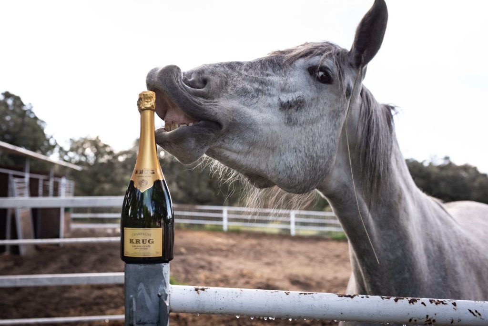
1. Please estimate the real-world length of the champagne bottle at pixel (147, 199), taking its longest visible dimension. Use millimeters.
About 315 millimeters.
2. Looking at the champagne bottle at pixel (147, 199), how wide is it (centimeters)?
About 8.6 centimeters, judging by the image.
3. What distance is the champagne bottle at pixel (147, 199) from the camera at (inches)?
30.0 inches from the camera.
